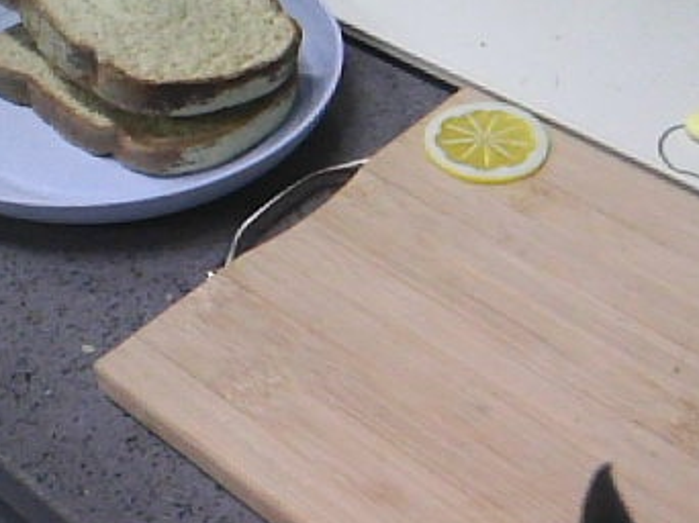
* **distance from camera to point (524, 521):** 13.0 inches
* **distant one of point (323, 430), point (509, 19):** Point (509, 19)
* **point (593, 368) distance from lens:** 14.9 inches
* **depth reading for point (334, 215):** 17.2 inches
